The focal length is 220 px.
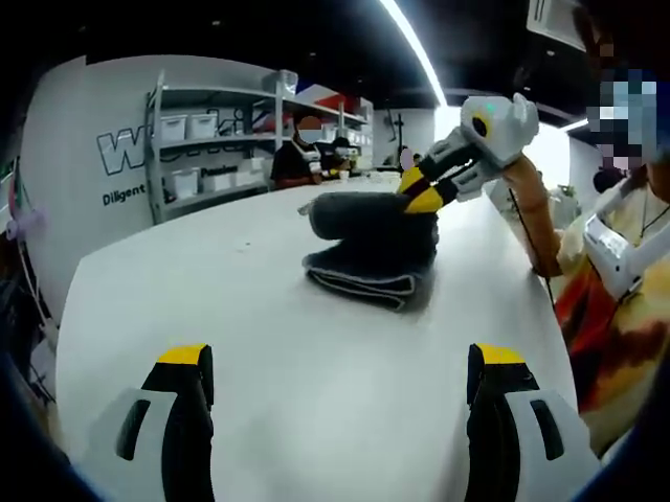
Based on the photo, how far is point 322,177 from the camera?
1514mm

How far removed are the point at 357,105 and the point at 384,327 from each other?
5909 mm

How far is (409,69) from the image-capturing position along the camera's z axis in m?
3.144

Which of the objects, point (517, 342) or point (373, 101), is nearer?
point (517, 342)

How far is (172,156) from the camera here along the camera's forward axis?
1825mm

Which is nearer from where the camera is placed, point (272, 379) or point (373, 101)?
point (272, 379)

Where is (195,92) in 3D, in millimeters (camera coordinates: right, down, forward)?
(-1442, -1585, 1439)

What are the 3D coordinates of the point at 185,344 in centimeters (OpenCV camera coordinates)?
(-17.0, 10.4, 18.7)

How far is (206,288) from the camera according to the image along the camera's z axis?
29.5 centimetres

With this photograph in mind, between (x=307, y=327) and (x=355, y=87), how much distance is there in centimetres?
550.9

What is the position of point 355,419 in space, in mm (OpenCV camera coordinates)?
(12, 127, 130)

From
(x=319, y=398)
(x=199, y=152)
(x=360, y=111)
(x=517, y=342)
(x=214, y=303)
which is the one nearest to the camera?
(x=319, y=398)

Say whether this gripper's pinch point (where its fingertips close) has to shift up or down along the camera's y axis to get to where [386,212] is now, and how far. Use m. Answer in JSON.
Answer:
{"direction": "up", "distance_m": 0.094}

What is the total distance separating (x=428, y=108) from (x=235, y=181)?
18.526 feet

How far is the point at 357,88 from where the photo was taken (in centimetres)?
420.8

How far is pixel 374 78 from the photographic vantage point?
369.2 centimetres

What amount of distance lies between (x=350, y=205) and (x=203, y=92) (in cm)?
245.5

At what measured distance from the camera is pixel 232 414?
125 mm

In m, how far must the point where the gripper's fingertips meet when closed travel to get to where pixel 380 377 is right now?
0.083

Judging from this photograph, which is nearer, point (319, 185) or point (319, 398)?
point (319, 398)

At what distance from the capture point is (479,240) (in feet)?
1.538

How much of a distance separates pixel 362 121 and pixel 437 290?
511.5 centimetres

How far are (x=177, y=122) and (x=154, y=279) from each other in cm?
191.5

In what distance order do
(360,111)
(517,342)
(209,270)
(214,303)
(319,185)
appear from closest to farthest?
1. (517,342)
2. (214,303)
3. (209,270)
4. (319,185)
5. (360,111)

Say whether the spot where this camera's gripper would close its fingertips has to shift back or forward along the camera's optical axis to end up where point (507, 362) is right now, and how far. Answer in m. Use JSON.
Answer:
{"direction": "back", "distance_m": 0.059}

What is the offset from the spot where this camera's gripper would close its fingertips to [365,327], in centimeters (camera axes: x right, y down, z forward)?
(3.2, 3.3, 10.5)

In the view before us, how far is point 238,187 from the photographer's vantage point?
213.7cm
